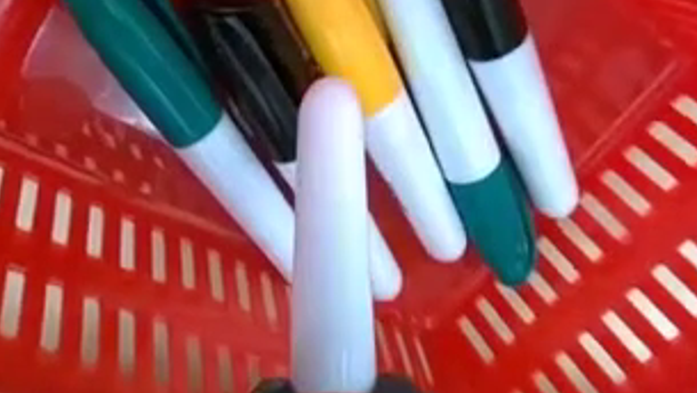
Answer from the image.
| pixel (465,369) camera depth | 18.6 centimeters |
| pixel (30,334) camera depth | 10.2 centimeters |
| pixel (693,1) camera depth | 14.0 centimeters |
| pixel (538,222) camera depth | 18.5 centimeters |
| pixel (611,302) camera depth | 16.8 centimeters |
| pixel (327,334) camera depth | 9.5 centimeters |
